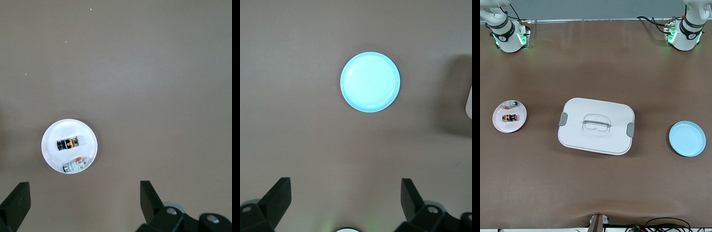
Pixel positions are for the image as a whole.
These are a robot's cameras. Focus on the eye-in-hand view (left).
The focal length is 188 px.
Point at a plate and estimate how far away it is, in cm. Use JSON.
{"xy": [51, 145], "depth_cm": 62.6}
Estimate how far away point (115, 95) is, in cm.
61.7
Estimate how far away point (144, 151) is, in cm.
63.5
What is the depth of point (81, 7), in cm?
58.9
